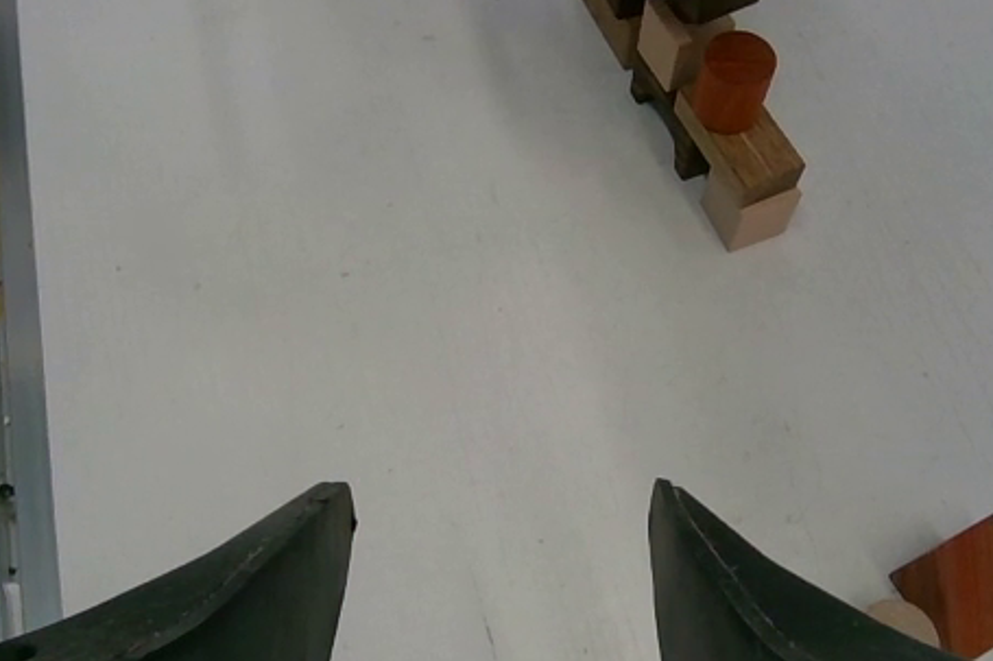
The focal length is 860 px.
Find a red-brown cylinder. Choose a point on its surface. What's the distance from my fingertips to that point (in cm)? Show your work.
Where the fingertips would meet: at (499, 507), depth ≈ 14.9 cm
Red-brown cylinder: at (740, 59), depth ≈ 34.0 cm
Ahead = object depth - fingertip depth = 34.0 - 14.9 = 19.1 cm
Right of the fingertips ≈ 8.8 cm
Down from the fingertips ≈ -15.7 cm
Distance = √(ahead² + right² + down²) = √(19.1² + 8.8² + (-15.7)²) = 26.2 cm
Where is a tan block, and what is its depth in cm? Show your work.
Position in the image: (756, 223)
Edge pixels: (701, 203), (785, 225)
Span in the image = √((785 - 701)² + (225 - 203)²) = 87 px
Actual span ≈ 3.9 cm
Depth = focal length × actual span / span in the image = 860 × 3.9 / 87 = 38.6 cm
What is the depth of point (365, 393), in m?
0.36
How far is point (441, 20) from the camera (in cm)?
44.3
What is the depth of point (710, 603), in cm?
9.9
